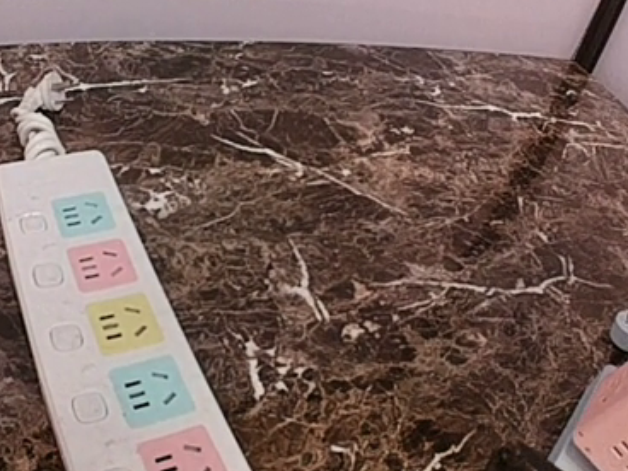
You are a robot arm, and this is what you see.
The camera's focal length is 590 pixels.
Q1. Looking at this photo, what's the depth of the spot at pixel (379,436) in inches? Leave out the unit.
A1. 12.5

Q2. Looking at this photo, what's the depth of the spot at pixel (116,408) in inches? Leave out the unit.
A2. 10.1

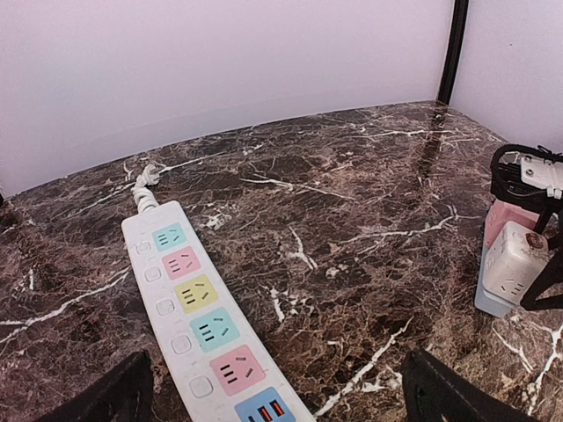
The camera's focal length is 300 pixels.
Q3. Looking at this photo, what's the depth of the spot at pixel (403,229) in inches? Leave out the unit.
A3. 14.2

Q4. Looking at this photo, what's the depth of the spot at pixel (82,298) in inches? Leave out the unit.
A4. 11.3

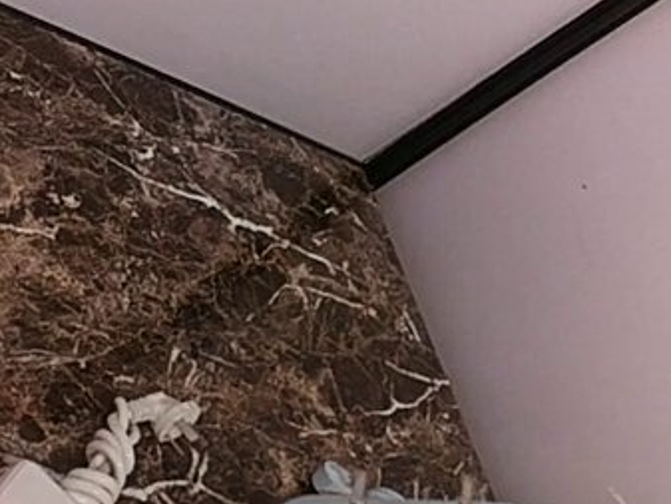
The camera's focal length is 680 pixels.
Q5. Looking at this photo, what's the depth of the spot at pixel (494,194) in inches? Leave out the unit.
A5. 33.0

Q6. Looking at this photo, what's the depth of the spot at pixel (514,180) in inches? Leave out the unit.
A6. 32.5

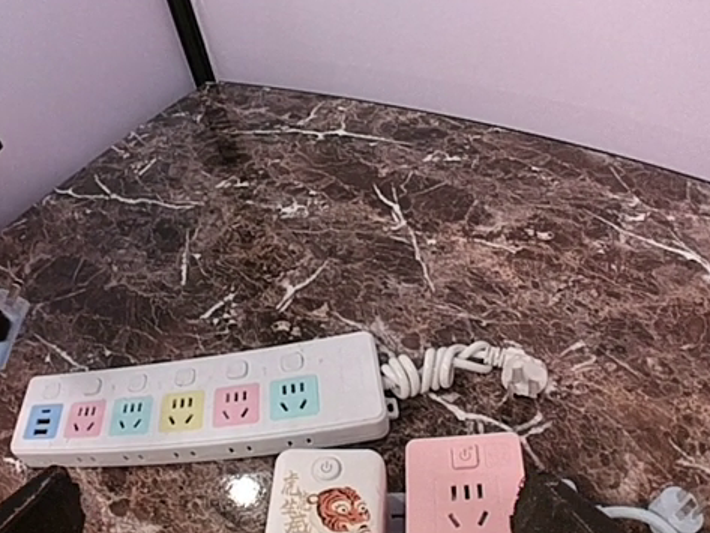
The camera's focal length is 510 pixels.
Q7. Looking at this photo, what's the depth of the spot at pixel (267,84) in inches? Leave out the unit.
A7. 33.1

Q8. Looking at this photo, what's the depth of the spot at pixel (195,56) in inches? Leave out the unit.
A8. 34.2

